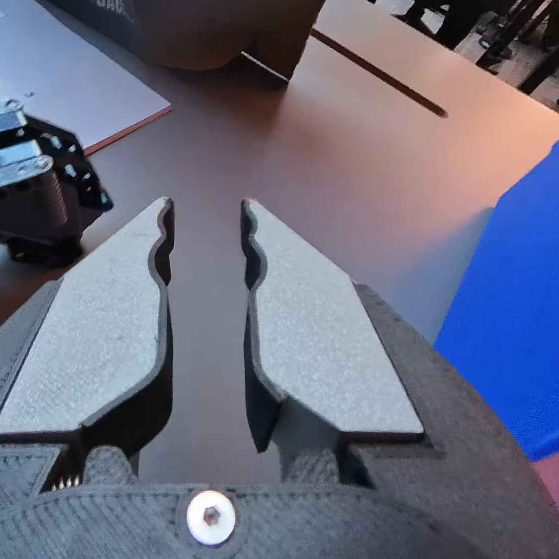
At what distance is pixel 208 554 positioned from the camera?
1.94 inches

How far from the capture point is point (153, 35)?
10.10 inches

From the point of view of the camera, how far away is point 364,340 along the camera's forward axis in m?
0.09

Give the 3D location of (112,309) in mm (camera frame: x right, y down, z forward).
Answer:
(-37, 6, 83)

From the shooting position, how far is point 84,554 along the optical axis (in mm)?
46

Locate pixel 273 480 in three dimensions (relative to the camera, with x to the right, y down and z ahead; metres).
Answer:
(-0.005, 0.078, 0.170)

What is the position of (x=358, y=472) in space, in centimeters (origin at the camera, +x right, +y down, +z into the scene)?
(1.1, 2.8, 6.7)

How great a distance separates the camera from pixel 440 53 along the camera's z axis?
1.632 ft

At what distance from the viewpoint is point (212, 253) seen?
0.21 m

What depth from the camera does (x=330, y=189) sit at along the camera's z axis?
0.922 ft

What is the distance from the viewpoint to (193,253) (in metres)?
0.21

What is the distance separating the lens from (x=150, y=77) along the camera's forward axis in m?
0.27
